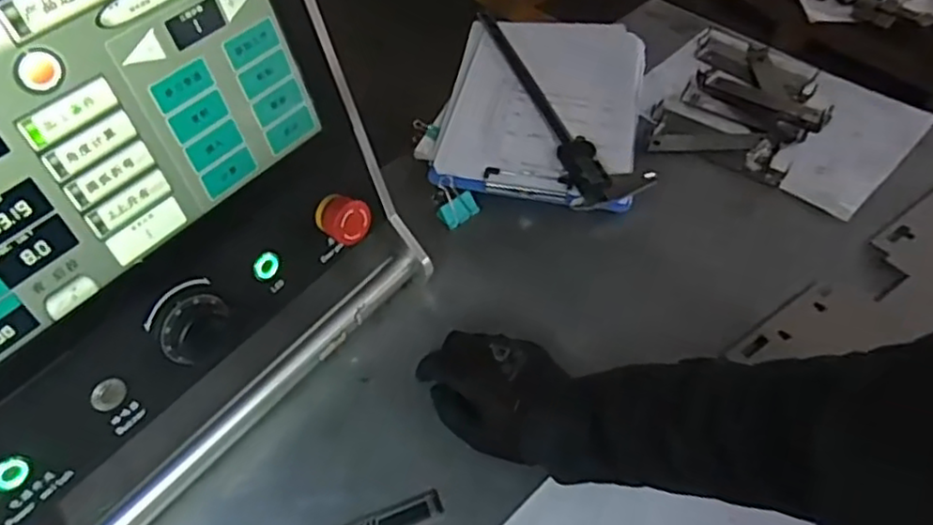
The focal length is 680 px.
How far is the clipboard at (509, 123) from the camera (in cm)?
87.0
